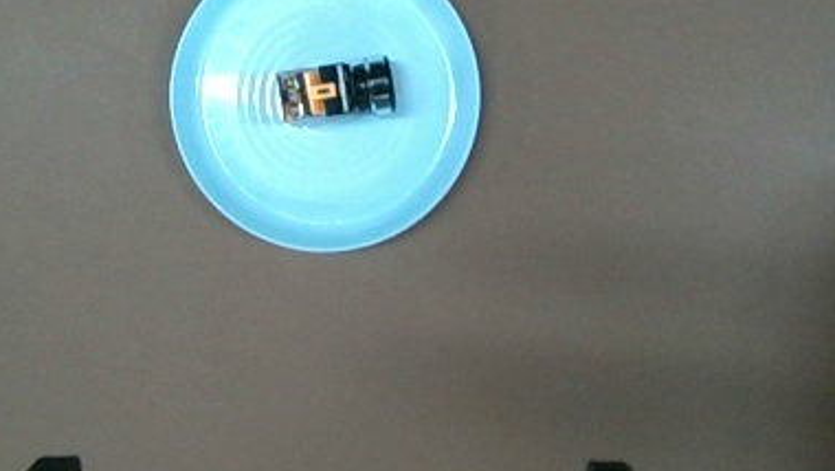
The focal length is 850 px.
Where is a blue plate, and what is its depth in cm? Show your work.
Position in the image: (332, 185)
Endpoints: (170, 96), (480, 96)
Span in the image = 480 - 170 = 310 px
True span ≈ 18.6 cm
Distance from the camera = focal length * true span / span in the image = 850 * 18.6 / 310 = 51.0 cm
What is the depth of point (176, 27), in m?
0.525
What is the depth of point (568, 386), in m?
0.530
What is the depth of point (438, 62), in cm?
51.2
